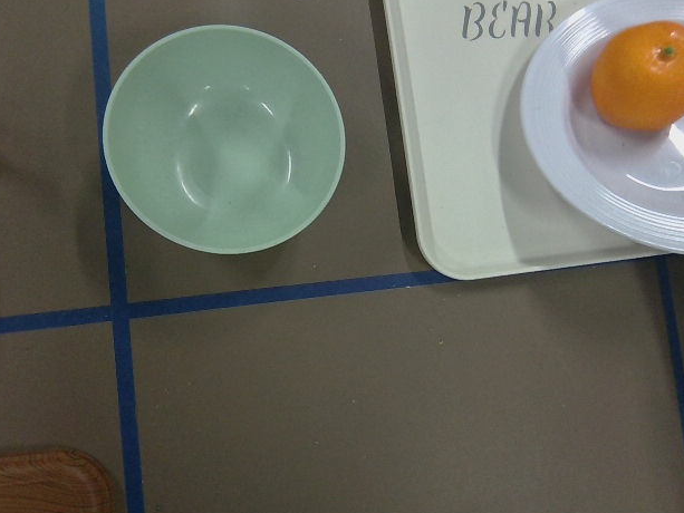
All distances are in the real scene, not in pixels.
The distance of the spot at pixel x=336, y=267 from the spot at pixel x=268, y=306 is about 5.3 centimeters.
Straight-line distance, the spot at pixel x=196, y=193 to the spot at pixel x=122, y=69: 10.1 centimeters.
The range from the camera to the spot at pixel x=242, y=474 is 33.4 centimeters.
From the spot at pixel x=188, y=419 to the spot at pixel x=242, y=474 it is 5.0 centimeters.
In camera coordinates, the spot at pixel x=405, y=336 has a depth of 36.2 centimeters.
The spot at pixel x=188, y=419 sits 33.1 centimeters from the camera.
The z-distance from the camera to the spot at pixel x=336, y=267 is 35.7 centimeters.
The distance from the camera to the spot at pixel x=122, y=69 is 34.3 centimeters.
